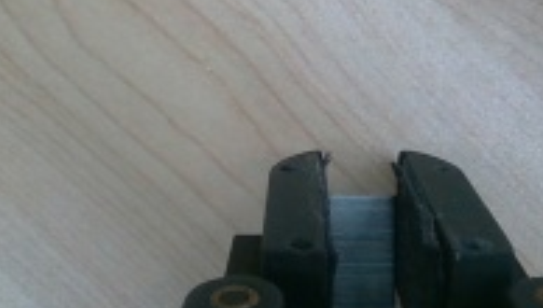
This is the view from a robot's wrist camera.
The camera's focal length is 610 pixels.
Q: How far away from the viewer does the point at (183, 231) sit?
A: The depth is 4.4 inches.
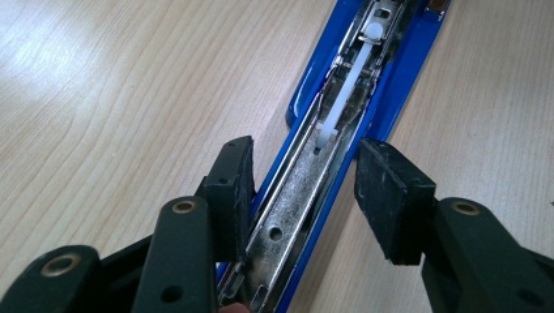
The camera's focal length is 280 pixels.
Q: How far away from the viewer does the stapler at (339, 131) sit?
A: The depth is 4.5 inches.
